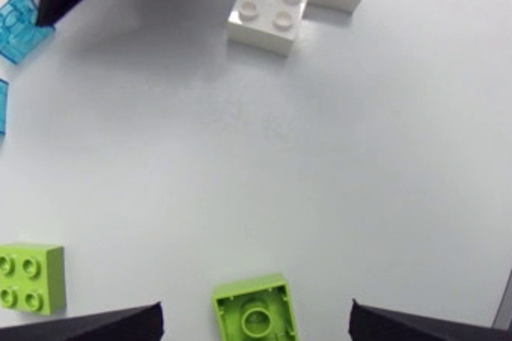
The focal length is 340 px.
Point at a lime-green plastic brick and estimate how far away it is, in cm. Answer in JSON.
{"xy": [250, 302], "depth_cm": 14.3}
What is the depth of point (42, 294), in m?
0.135
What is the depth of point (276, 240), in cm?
15.9
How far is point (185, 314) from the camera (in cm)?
15.9
